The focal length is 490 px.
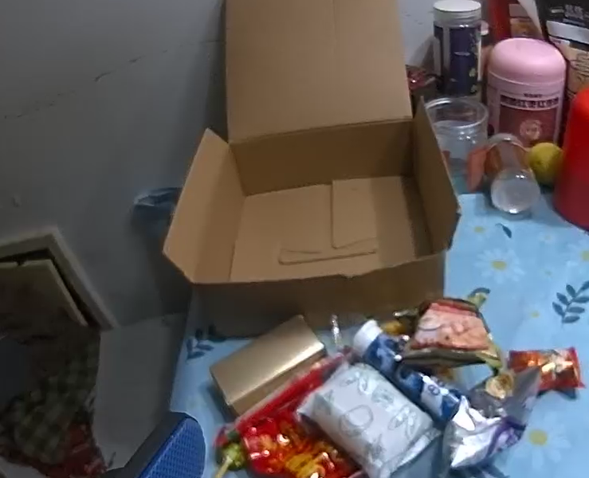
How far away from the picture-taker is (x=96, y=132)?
0.79m

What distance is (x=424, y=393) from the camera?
35.6 cm

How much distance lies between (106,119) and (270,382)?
56.9 centimetres

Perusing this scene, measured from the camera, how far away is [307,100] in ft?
1.93

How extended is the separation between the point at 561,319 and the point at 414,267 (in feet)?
0.53

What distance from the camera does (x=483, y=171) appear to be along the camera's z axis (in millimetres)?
570

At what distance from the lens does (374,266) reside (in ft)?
1.71

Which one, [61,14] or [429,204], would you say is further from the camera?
[61,14]

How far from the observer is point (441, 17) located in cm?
51.3

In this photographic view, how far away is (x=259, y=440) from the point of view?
36.1 cm

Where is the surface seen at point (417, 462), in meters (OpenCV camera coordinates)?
(0.091, 0.176, 0.350)

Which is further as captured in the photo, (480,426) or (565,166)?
(565,166)

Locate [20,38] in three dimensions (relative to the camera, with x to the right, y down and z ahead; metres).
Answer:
(-0.470, -0.327, 0.674)

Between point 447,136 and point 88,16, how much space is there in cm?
56.0

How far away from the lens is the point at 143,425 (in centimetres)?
76.8

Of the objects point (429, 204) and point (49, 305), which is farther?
point (49, 305)

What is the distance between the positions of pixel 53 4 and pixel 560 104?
760 millimetres

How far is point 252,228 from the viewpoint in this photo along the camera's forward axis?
0.61 m

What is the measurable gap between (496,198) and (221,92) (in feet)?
1.44

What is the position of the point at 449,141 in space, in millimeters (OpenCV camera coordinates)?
(172, -113, 533)

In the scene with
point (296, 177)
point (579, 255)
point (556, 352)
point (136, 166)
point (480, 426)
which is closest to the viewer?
point (480, 426)

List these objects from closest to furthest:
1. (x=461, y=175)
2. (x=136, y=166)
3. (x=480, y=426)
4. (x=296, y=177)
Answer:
1. (x=480, y=426)
2. (x=461, y=175)
3. (x=296, y=177)
4. (x=136, y=166)

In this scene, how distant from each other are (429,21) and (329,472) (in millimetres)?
591
